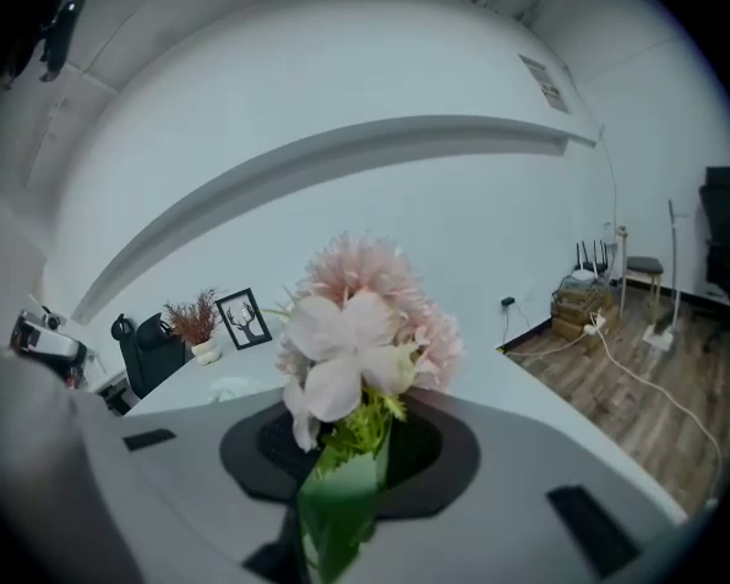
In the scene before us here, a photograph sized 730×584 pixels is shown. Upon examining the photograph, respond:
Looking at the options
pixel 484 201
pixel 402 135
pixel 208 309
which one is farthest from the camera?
pixel 484 201

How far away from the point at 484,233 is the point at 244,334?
1.251 metres

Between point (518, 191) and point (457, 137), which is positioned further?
point (518, 191)

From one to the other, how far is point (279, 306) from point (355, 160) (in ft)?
2.656

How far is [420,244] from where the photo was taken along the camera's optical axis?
0.894 metres

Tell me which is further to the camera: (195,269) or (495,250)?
(495,250)

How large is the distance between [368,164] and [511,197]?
0.885 meters

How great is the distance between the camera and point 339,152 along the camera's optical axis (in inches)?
30.17

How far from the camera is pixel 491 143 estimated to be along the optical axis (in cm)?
82.0

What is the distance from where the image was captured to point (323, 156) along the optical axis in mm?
761

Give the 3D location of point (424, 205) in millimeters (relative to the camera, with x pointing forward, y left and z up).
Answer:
(859, -299, 435)

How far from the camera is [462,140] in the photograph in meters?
0.804

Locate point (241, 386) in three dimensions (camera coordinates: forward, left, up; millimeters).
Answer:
(349, 281, -218)

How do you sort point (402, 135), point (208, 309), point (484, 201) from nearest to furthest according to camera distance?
1. point (208, 309)
2. point (402, 135)
3. point (484, 201)

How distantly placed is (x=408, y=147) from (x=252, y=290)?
3.523ft

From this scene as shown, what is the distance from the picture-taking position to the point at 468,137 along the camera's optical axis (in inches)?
31.59

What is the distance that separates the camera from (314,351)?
0.075 m

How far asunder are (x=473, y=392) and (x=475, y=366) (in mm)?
49

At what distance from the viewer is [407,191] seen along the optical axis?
0.838m

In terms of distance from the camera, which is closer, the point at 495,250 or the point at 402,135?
the point at 402,135

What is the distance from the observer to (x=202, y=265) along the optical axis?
0.788 meters

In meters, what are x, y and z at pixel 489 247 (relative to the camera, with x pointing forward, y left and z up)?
(0.940, -0.713, 0.252)

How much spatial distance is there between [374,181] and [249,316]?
0.796 metres
